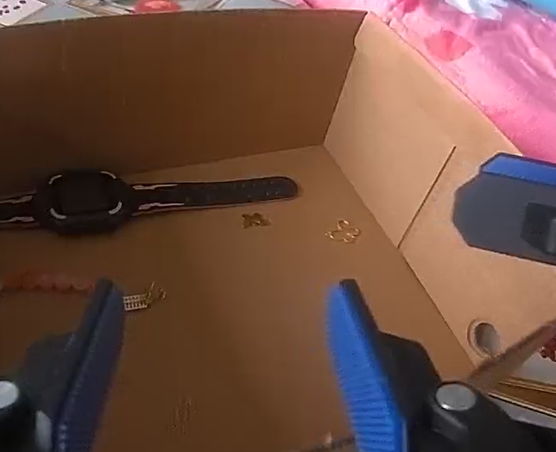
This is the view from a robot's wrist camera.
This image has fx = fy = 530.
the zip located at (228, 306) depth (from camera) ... Not in this picture
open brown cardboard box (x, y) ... (81, 71)
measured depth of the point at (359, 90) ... 33.8 centimetres
